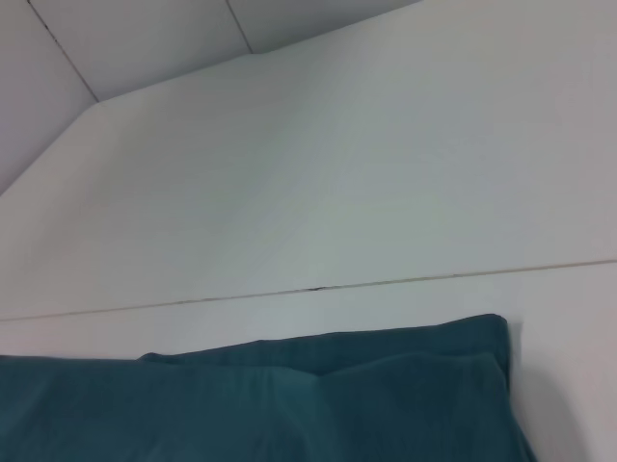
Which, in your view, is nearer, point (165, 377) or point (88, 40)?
point (165, 377)

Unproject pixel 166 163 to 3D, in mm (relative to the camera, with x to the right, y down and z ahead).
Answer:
(-204, -97, 806)

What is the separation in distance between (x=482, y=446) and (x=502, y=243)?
16.2cm

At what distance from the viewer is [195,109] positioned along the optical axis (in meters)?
0.923

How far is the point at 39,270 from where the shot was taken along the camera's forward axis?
716 millimetres

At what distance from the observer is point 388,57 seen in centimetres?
76.4

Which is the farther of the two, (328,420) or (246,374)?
(246,374)

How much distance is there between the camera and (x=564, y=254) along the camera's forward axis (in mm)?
393

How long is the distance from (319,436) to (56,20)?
1022 mm

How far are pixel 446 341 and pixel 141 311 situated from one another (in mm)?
307

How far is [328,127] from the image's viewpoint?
2.240ft

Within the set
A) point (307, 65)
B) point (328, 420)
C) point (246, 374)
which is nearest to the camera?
point (328, 420)

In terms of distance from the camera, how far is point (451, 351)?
367mm

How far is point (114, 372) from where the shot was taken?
0.492 meters

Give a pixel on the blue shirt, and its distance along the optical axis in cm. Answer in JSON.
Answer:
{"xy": [387, 394], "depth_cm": 36.5}

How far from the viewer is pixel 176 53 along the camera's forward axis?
106.4 centimetres

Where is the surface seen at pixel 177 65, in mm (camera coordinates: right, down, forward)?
(-251, -310, 1082)

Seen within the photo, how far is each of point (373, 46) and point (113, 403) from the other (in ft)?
1.899
